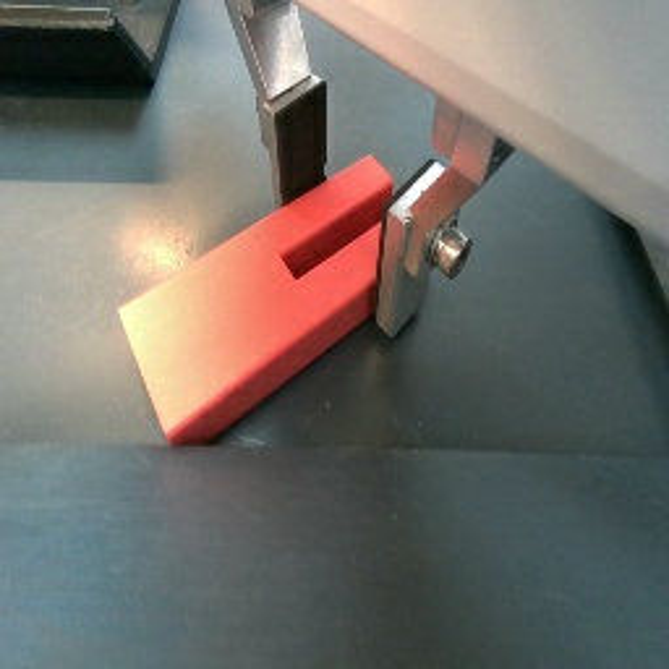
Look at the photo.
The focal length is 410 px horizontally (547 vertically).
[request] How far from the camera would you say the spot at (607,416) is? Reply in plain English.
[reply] That's 131mm.
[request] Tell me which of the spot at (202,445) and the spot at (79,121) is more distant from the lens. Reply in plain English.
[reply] It's the spot at (79,121).
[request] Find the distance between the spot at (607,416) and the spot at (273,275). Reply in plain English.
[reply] Looks like 114mm.
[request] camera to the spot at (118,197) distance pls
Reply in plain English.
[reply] 167mm.
